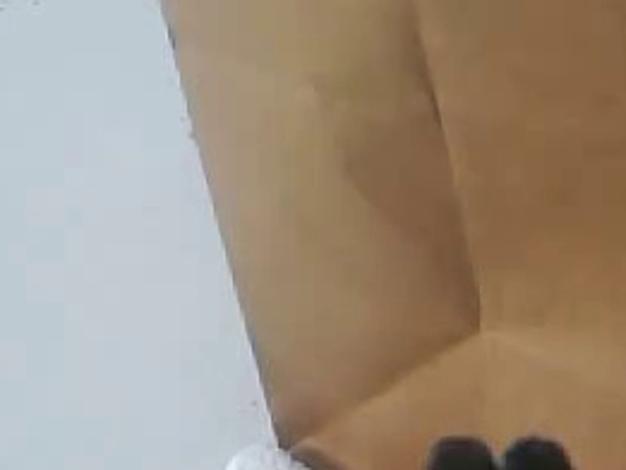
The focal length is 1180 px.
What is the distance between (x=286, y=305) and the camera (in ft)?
0.96

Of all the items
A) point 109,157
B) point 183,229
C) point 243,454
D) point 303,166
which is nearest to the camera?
point 303,166

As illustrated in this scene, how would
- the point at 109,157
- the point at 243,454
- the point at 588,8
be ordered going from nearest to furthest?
1. the point at 588,8
2. the point at 243,454
3. the point at 109,157

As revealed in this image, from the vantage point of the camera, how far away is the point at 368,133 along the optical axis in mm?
236

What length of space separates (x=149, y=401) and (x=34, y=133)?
0.618 feet

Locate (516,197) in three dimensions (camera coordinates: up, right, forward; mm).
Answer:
(7, 39, 226)

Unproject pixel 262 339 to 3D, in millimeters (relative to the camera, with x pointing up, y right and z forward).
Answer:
(-27, -13, 311)

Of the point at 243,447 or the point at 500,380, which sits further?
the point at 243,447

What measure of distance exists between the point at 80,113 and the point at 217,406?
0.21 m

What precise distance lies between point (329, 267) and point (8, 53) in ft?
1.18

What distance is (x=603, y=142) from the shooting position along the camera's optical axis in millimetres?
204

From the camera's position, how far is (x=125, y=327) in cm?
40.2

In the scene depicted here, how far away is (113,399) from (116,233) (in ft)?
0.29

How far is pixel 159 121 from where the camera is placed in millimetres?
513

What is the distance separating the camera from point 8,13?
0.63 meters

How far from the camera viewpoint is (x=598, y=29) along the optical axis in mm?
189

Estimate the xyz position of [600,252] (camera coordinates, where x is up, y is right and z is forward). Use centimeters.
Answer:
(-0.4, 5.5, 22.2)

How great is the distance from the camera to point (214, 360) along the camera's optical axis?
0.38 metres

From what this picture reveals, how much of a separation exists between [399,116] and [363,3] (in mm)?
25

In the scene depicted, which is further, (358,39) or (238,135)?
(238,135)

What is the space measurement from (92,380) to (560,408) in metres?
0.18

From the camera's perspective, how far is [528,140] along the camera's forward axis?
0.700 ft

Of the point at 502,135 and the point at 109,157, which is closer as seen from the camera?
the point at 502,135
